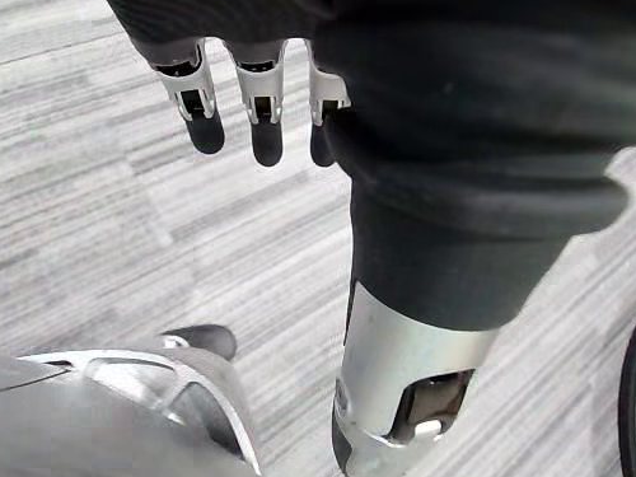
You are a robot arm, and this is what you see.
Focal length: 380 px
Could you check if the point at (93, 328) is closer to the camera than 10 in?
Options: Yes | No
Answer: No
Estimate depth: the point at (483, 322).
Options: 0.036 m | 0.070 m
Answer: 0.070 m
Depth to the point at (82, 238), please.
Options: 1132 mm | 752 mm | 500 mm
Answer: 500 mm
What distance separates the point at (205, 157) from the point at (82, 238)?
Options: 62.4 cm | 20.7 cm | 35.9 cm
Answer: 20.7 cm
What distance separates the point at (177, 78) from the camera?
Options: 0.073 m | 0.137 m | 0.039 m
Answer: 0.137 m
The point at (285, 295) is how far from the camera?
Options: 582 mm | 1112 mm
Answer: 582 mm
